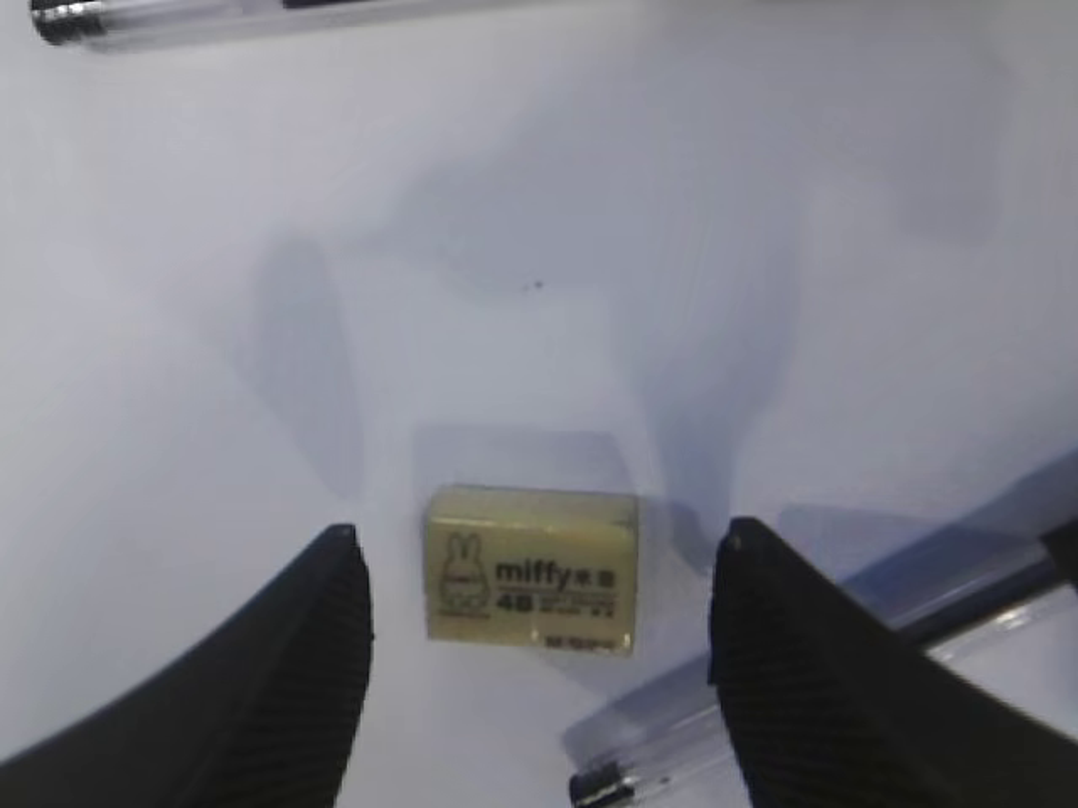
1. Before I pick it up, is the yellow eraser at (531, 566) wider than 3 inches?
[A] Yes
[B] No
B
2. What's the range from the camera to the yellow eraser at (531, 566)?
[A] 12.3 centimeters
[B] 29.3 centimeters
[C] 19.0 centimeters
A
